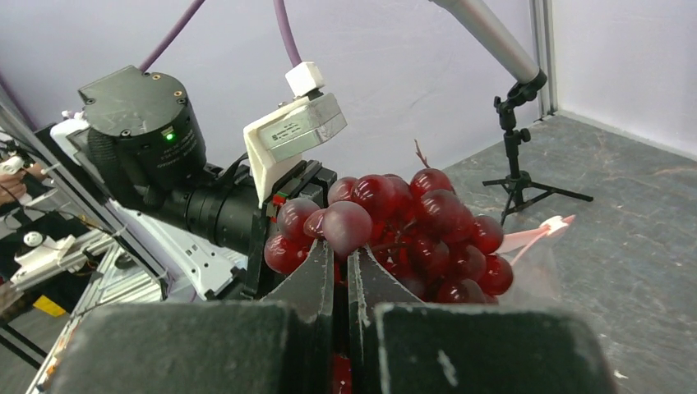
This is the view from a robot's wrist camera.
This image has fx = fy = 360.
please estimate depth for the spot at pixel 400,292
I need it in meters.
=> 0.084 meters
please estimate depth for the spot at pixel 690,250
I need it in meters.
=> 0.453 meters
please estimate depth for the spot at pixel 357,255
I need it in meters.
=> 0.113 meters
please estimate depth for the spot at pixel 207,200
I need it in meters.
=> 0.253 meters
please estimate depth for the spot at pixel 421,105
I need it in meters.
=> 0.802 meters
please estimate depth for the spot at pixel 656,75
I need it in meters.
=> 0.596 meters
